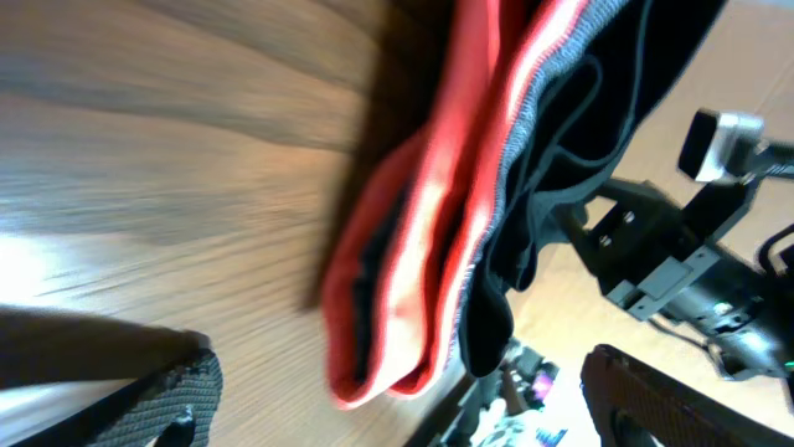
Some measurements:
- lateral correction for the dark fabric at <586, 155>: right
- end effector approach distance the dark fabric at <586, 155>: 0.063 m
